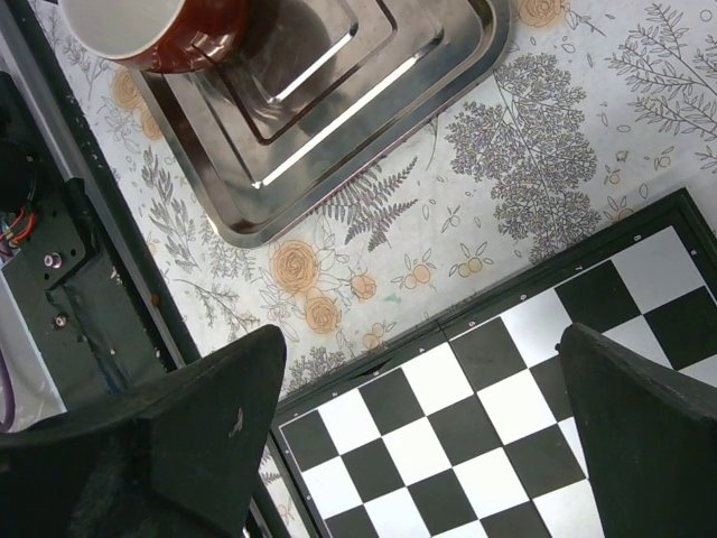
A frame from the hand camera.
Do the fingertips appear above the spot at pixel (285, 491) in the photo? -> yes
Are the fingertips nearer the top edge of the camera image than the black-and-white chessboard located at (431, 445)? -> yes
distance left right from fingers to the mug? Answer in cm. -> 15.7 left
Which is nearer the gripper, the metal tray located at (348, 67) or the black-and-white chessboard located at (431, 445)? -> black-and-white chessboard
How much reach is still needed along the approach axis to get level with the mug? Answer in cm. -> 21.1
